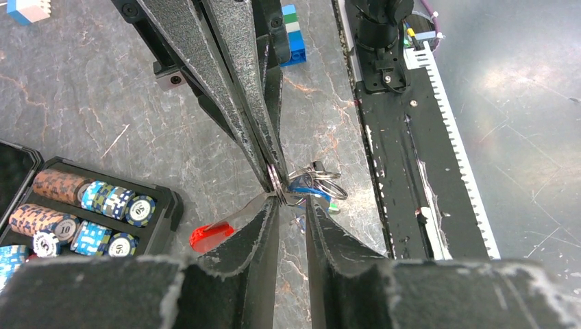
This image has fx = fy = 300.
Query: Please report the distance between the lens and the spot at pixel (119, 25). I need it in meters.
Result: approx. 0.57 meters
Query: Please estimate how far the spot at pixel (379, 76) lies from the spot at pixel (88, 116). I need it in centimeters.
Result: approx. 49 centimeters
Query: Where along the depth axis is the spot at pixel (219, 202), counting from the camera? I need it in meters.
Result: approx. 0.43 meters
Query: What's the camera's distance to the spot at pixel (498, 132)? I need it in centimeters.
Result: approx. 42 centimeters
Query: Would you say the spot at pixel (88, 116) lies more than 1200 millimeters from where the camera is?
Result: no
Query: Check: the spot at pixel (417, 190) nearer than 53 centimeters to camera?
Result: yes
